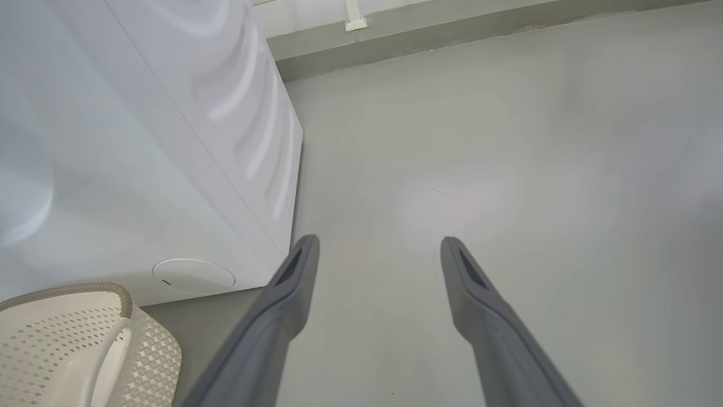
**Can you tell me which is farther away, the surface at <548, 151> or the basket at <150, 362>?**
The surface at <548, 151> is farther.

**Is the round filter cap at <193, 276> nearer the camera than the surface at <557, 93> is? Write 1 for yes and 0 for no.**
1

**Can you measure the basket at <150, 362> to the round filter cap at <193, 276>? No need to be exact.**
It comes to 9 centimeters.

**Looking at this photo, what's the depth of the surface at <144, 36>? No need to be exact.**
22 centimeters or so.

